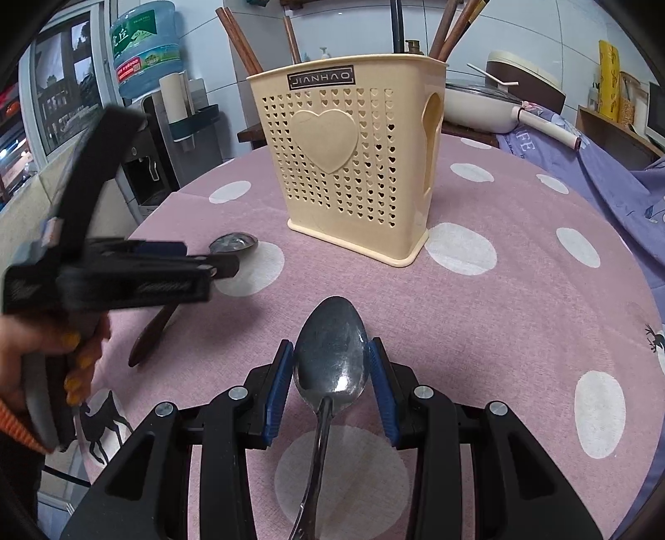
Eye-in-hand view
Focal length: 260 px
**Depth of the metal spoon at [333, 345] from the viewer? No need to be exact. Write numbers in words.**
Four inches

**Distance of the cream utensil holder at [353, 166] from the lens? No need to be exact. Write numbers in words.**
Six inches

**Is the gap between the camera and the pan at [478, 104] smaller than 11 inches?**
No

**Is the spot at [509, 344] nearer the camera than the spot at [471, 163], or is it the reverse?**
The spot at [509, 344]

**closer one? the spot at [461, 144] / the spot at [503, 433]**
The spot at [503, 433]

**So how far away from us is the spot at [525, 330] in this picture? No need to be exact. Write numbers in words.**
Six inches

**Checking: how far is the spot at [379, 229] from my camera right now? No need to be exact. Write numbers in words.**
Seven inches

